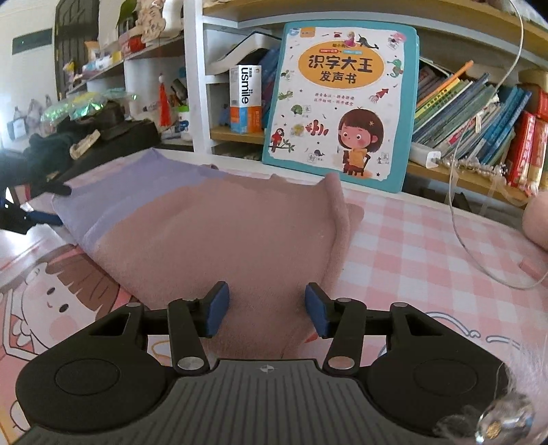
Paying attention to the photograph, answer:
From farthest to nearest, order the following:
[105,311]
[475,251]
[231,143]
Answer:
[231,143], [475,251], [105,311]

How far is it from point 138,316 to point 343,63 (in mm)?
433

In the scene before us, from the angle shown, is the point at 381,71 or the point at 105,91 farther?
the point at 105,91

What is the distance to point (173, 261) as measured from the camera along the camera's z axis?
6.98 inches

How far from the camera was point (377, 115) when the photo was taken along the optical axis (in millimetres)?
334

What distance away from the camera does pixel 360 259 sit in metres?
0.22

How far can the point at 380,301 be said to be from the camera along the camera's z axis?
17.6 centimetres

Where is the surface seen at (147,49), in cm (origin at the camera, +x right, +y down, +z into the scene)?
(-35.3, -53.8, 56.9)

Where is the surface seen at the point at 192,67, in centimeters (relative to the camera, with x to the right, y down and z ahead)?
(-15.3, -33.8, 44.7)

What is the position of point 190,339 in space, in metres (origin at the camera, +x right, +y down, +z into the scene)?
(-0.022, 0.032, 0.067)

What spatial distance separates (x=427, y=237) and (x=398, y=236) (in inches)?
1.53

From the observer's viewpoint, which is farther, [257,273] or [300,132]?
[300,132]

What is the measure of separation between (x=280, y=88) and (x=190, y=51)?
0.735 ft

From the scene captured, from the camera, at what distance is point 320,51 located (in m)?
0.35

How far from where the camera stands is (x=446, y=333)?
61 millimetres

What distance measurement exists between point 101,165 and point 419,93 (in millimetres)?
708

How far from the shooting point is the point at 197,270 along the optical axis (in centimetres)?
17.1

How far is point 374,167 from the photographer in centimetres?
35.3

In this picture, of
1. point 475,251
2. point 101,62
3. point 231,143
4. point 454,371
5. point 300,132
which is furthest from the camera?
point 101,62

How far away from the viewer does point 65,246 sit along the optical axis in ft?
0.79

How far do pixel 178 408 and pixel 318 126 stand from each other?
0.41 meters

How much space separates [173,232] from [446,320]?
0.23m

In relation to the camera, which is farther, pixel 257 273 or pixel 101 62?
pixel 101 62
